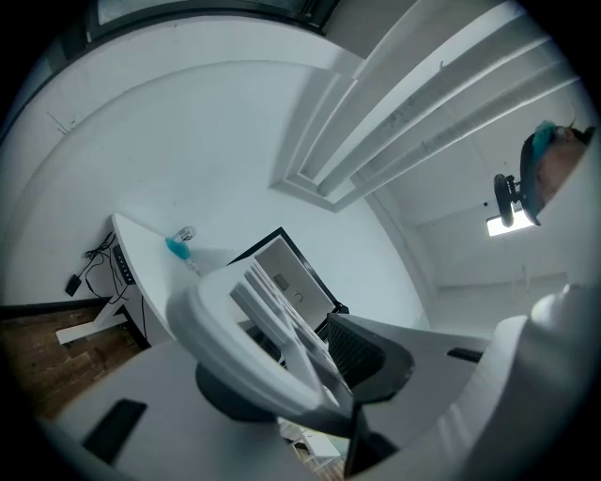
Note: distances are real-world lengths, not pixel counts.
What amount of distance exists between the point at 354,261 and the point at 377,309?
22.99 inches

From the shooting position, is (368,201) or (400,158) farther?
(368,201)

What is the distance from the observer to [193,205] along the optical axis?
65.4 cm

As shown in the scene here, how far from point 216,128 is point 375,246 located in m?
1.609

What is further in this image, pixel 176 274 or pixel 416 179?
pixel 416 179

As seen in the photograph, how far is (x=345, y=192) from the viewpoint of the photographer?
1.474 m

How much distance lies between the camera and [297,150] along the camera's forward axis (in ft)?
2.981

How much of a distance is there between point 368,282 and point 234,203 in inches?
54.80

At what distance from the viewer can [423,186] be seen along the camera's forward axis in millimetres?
1500

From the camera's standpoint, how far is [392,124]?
55.8 cm

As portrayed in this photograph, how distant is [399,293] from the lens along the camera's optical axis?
1454mm

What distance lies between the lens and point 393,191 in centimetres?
188.3

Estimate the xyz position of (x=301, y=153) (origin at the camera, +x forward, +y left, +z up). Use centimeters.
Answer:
(98.9, -0.1, 67.8)

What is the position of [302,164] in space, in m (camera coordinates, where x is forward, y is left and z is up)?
(1.197, -0.010, 0.698)

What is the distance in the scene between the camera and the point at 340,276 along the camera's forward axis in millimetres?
1176

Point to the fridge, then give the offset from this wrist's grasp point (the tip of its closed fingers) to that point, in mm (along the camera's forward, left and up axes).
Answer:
(286, 272), offset (589, 83, -107)

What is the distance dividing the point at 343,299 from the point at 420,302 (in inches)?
60.00
